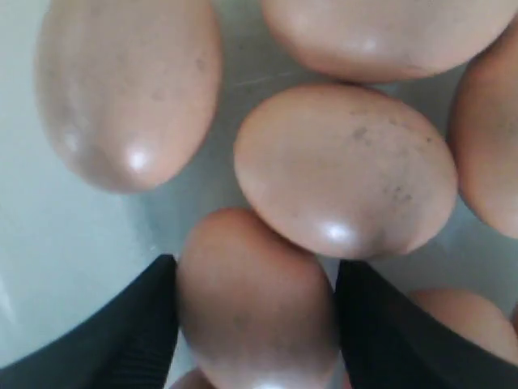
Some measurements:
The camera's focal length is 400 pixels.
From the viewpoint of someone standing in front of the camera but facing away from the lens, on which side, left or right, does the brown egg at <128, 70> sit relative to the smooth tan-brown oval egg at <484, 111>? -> left
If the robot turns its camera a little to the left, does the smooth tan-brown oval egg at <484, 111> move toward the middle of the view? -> no
